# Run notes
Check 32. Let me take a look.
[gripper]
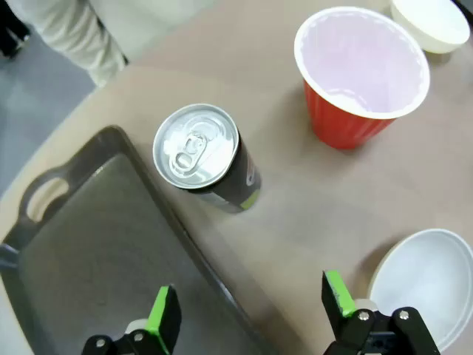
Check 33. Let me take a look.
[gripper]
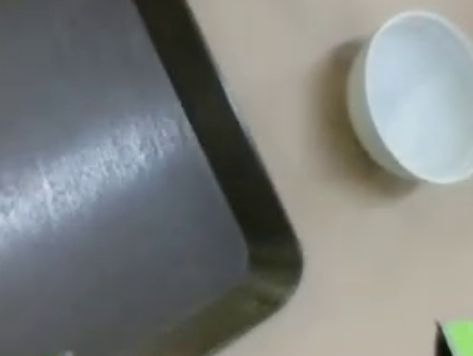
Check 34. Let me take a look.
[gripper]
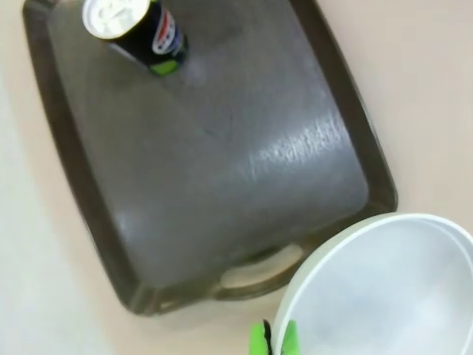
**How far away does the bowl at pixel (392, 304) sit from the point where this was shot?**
Roughly 6.1 in.

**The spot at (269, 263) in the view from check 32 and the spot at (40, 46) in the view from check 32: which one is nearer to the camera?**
The spot at (269, 263) in the view from check 32.

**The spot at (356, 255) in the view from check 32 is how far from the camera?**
Roughly 8.9 in.

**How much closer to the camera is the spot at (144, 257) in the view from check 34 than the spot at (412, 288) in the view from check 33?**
5.1 in.

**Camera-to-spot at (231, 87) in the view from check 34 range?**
Roughly 12.9 in.

